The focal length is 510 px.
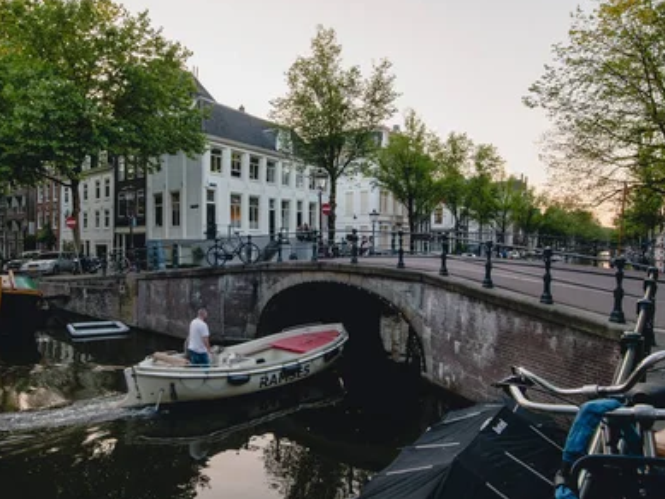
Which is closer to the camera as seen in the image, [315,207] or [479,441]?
[479,441]

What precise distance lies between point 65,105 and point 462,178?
29.1m

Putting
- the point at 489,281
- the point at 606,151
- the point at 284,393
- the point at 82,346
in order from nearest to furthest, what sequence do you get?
1. the point at 489,281
2. the point at 284,393
3. the point at 82,346
4. the point at 606,151

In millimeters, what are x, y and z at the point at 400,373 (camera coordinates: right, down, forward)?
(2024, 3817, 16046)

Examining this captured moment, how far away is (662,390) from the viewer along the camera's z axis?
2660 millimetres

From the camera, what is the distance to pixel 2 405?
10659 mm

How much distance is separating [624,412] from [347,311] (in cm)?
1870

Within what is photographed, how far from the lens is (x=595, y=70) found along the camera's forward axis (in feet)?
66.7

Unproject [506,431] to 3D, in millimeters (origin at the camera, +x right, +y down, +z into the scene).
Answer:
(1688, 1802, 5306)

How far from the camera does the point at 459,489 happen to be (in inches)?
187

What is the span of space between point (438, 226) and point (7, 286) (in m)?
47.4

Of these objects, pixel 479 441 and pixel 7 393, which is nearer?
pixel 479 441

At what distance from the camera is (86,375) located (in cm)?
1361

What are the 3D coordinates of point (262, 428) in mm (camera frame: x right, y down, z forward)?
(-1520, 3807, 10681)

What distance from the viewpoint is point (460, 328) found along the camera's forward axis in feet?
37.6

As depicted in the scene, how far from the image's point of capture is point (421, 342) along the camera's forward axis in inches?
508

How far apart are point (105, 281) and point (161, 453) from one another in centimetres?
1531

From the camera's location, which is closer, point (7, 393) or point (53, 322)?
point (7, 393)

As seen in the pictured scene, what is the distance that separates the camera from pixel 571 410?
263cm

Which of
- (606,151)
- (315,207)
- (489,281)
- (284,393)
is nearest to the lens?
(489,281)

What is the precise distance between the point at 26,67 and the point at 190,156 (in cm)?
861

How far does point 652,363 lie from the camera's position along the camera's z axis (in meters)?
2.97

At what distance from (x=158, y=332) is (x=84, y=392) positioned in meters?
8.25
